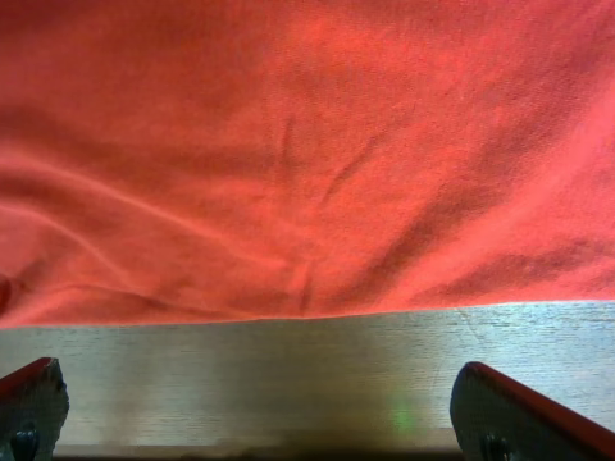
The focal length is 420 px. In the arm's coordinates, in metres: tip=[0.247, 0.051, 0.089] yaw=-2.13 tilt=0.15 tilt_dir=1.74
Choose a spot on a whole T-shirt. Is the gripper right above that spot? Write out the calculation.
Whole T-shirt: pixel (141, 161)
Where the gripper would land: (286, 194)
Offset right in the picture: about -0.063 m
Offset up in the picture: about 0.012 m
Picture right, in the arm's axes = (cos(yaw), sin(yaw)) = (cos(-2.13), sin(-2.13)) = (-0.531, -0.848)
Picture up, in the arm's axes = (-sin(yaw), cos(yaw)) = (0.848, -0.531)
Move = offset right * picture right + offset up * picture up = -0.063 * (-0.531, -0.848) + 0.012 * (0.848, -0.531) = (0.044, 0.047) m
Goal = tip + move = (0.247, 0.051) + (0.044, 0.047) = (0.291, 0.098) m
Distance to move = sqrt(0.044^2 + 0.047^2) = 0.064 m
Lined up (within 0.02 m)? 0.064 >= 0.02, so no
